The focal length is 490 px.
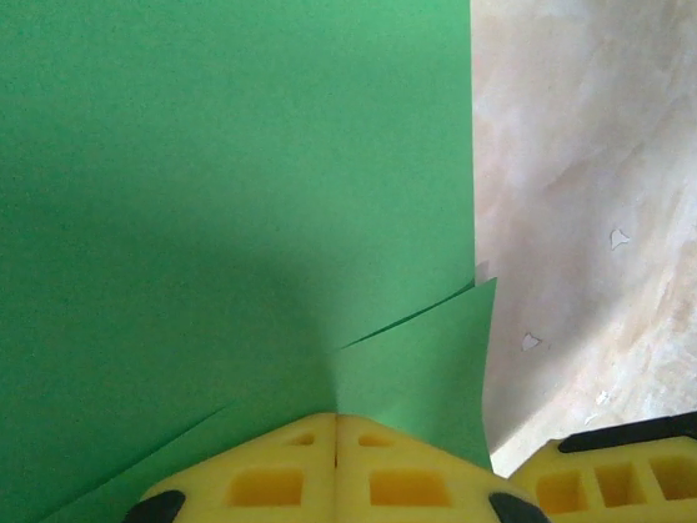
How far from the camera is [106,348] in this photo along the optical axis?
0.061 m

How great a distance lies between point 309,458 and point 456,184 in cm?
5.9

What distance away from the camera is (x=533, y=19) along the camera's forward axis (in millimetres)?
101

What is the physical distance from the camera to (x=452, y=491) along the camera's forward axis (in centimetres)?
6.6

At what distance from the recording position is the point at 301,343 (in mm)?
83

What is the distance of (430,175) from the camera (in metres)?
0.093

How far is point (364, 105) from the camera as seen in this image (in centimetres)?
7.8

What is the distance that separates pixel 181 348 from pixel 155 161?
26 mm

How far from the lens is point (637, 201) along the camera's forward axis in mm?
166

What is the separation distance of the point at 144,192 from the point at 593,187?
0.413ft

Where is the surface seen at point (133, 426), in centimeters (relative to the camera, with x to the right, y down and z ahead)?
(-3.0, 2.3, 6.7)

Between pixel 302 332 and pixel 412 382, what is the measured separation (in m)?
0.036

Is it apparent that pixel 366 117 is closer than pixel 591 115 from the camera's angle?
Yes

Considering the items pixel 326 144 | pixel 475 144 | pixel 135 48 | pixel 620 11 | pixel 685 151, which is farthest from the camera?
pixel 685 151

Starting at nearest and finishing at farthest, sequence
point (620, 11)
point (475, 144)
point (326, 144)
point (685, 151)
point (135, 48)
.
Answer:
1. point (135, 48)
2. point (326, 144)
3. point (475, 144)
4. point (620, 11)
5. point (685, 151)

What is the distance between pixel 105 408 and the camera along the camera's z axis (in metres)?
0.063

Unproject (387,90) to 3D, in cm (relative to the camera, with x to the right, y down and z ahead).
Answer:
(0.6, -2.8, 8.1)

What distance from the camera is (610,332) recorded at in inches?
7.22

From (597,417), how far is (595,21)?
0.154 metres

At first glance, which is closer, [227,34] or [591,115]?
[227,34]

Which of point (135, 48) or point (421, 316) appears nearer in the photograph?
point (135, 48)

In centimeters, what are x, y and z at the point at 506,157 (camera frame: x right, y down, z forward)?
(3.5, -2.3, 10.9)

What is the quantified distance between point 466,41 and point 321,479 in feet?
0.256
